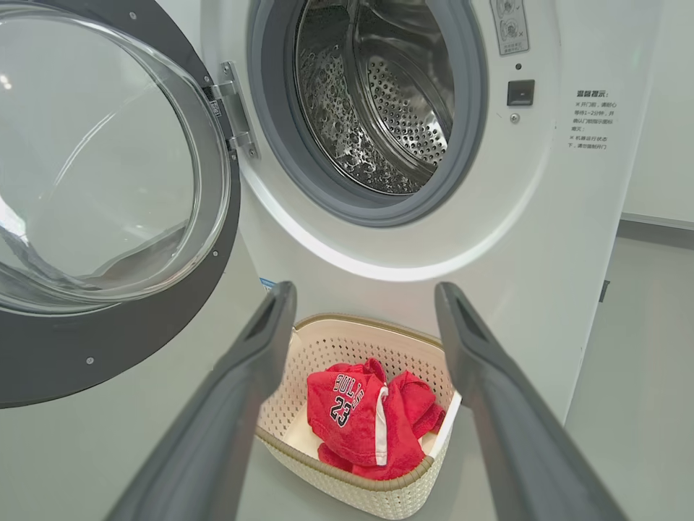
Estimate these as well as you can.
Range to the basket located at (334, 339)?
57.9 centimeters or so.
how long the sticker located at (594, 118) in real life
It measures roughly 4.4 centimeters.
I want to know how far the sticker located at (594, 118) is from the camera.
Estimated at 25.3 centimeters.
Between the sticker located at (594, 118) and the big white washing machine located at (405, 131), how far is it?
I'd say 49.6 centimeters.
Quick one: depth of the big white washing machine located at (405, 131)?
I'd estimate 72.1 centimeters.
